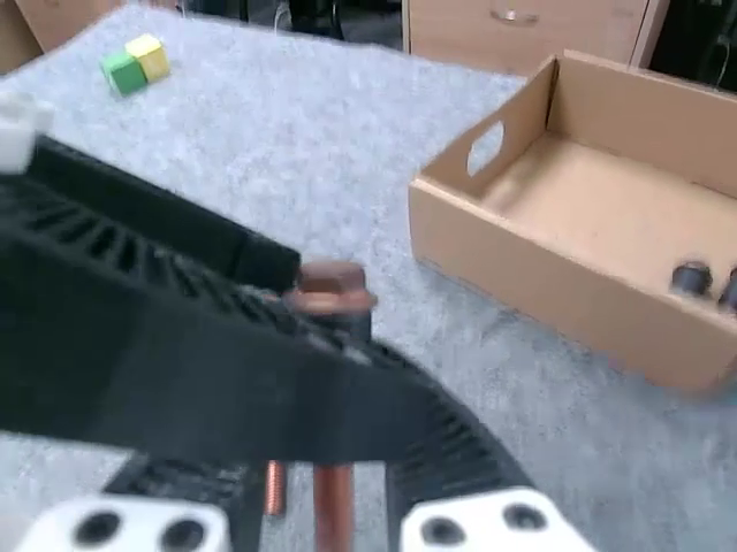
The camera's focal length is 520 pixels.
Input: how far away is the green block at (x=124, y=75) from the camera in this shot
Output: About 56.2 centimeters from the camera.
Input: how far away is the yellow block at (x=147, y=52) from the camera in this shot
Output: About 56.7 centimeters from the camera.
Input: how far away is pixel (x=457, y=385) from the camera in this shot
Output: About 28.5 centimeters from the camera.
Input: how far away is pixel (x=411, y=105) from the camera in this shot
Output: About 46.6 centimeters from the camera.
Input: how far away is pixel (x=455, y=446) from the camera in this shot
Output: About 9.4 centimeters from the camera.
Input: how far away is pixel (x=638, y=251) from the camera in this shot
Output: About 32.7 centimeters from the camera.
